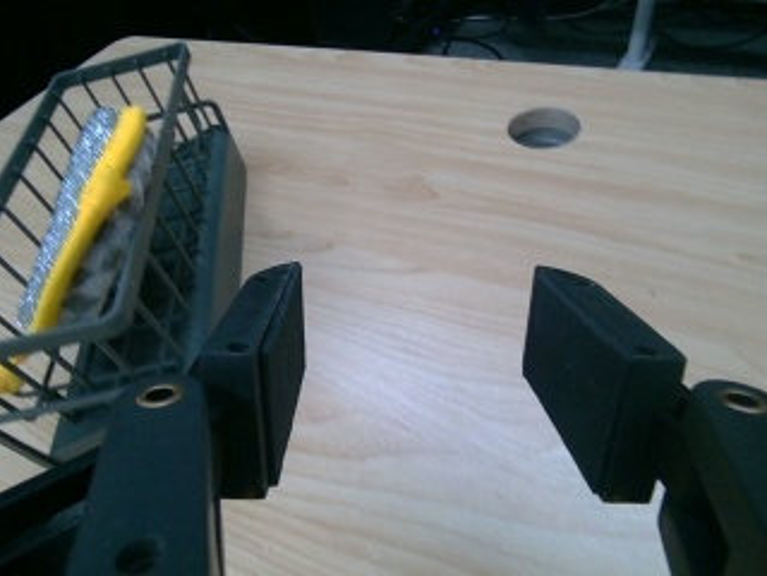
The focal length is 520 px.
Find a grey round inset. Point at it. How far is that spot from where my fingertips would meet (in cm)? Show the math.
Where the fingertips would meet: pixel (414, 318), depth: about 11.2 cm
Grey round inset: pixel (545, 126), depth: about 39.4 cm
Forward = object depth - fingertip depth = 39.4 - 11.2 = 28.2 cm
Right of the fingertips: about 12.2 cm
Down from the fingertips: about -12.9 cm
Straight-line distance = sqrt(forward^2 + right^2 + down^2) = sqrt(28.2^2 + 12.2^2 + (-12.9)^2) = 33.3 cm
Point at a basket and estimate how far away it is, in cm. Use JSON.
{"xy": [133, 344], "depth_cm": 25.5}
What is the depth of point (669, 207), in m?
0.302
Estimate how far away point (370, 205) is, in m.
0.351
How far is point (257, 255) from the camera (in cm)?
34.1
